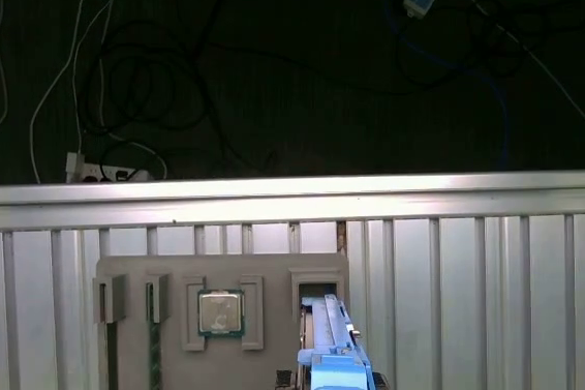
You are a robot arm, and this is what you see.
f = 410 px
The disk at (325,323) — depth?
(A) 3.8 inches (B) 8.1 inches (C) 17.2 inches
(B) 8.1 inches
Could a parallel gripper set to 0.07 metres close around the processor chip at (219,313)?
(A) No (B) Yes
(B) Yes
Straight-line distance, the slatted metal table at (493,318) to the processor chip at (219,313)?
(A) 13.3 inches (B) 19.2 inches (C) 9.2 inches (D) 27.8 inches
(C) 9.2 inches
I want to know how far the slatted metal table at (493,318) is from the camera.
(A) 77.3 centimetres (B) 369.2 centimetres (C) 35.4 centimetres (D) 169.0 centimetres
(C) 35.4 centimetres
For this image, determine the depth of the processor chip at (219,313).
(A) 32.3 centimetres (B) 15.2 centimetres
(A) 32.3 centimetres
